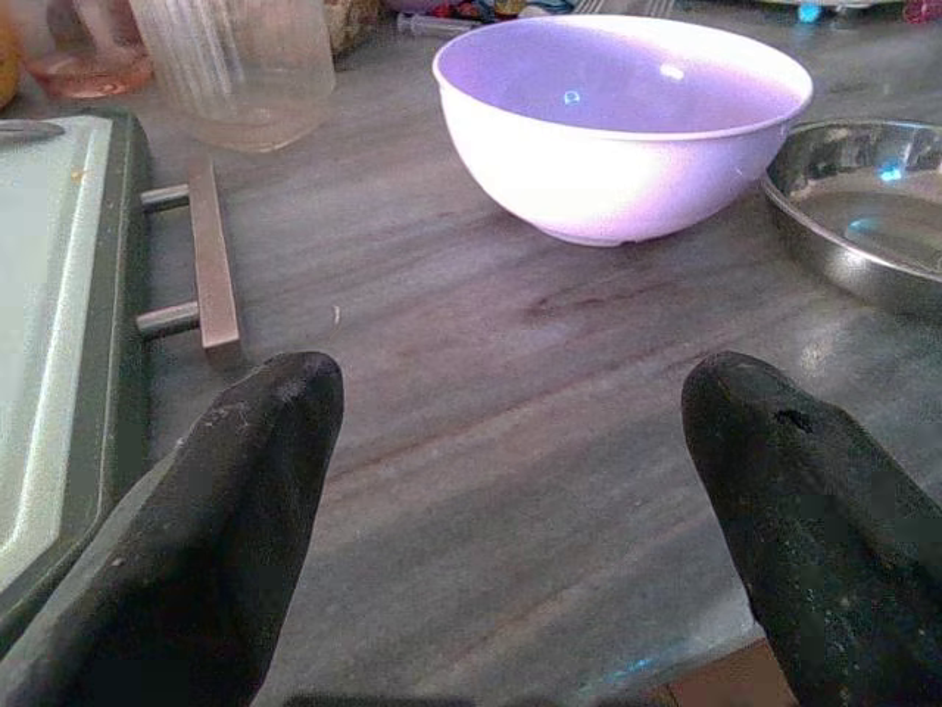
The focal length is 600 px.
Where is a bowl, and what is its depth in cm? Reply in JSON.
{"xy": [652, 96], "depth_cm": 27.1}
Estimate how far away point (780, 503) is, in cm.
7.3
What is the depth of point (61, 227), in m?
0.220
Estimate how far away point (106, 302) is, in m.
0.186
